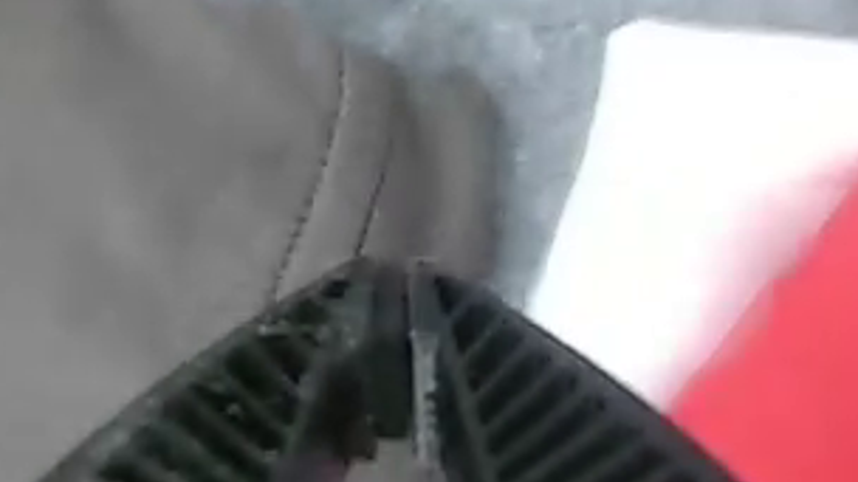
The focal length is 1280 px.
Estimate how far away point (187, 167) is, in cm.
17.2
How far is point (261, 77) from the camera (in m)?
0.17
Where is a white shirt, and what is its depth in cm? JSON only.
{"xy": [732, 176], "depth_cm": 16.4}
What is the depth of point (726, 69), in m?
0.17
